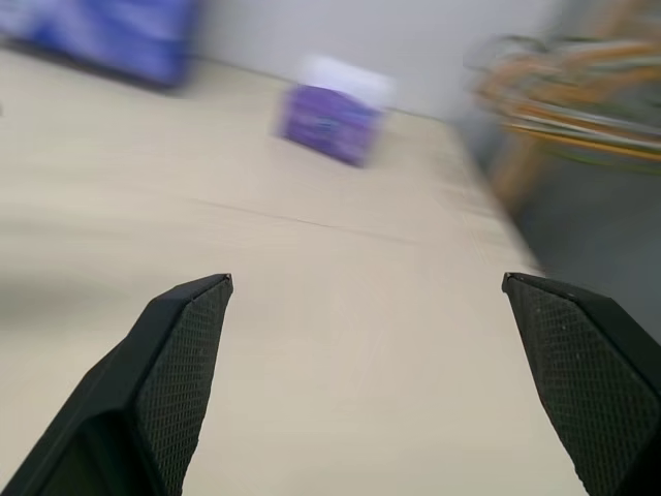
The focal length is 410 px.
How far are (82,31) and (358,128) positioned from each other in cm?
38.6

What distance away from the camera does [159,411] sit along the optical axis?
0.064m

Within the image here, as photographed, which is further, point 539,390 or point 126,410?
point 539,390

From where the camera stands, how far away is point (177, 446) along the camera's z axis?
0.070 metres

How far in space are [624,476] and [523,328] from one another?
1.46 inches

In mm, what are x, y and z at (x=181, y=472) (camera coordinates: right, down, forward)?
(-26, 40, 72)

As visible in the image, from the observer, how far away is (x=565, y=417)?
0.078 metres

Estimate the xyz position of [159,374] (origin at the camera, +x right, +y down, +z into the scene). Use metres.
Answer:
(-0.026, 0.020, 0.064)

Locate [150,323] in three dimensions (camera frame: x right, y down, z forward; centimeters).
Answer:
(-3.1, 1.3, 7.2)

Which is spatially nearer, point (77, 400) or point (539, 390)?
point (77, 400)

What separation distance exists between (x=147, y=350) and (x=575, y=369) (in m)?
0.076

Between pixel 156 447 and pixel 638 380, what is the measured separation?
74 mm

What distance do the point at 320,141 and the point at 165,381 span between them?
520 millimetres

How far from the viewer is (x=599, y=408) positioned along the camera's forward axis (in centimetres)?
6.8

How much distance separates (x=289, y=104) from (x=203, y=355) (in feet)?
1.686

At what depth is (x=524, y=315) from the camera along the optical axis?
9.6 centimetres

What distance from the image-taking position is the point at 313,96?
0.548m

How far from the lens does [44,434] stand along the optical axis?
0.058 meters

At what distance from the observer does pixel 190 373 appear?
7.6 cm

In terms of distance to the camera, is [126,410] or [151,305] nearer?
[126,410]

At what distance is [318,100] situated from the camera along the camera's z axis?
1.795 feet
